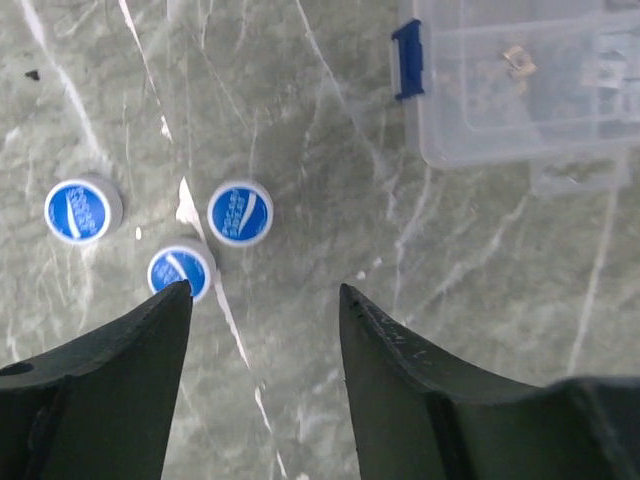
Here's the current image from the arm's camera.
Seen from the camera, of point (516, 243) and point (99, 60) the further one is point (516, 243).
The distance separating point (5, 298) and point (519, 190) is roughly 26.0 centimetres.
The camera's distance to point (5, 298) comes out to 19.7 centimetres.
